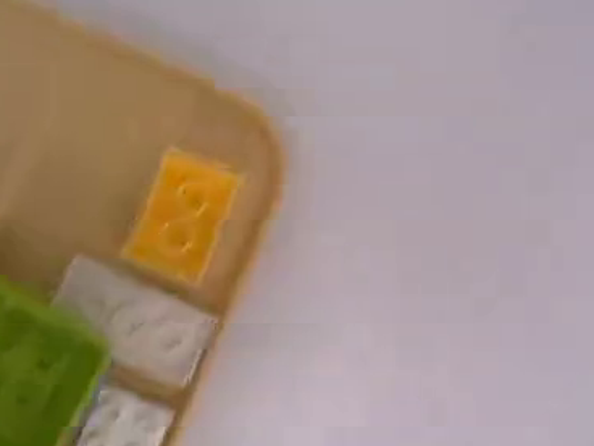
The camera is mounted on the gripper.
The yellow brick near (x=181, y=215) has a depth from the camera of 25.5 centimeters.
Relative to the camera, the spot at (x=439, y=217) sits at a depth of 29.2 centimeters.
Between the spot at (x=556, y=50) and the spot at (x=439, y=217), the distance is 9.6 centimeters.
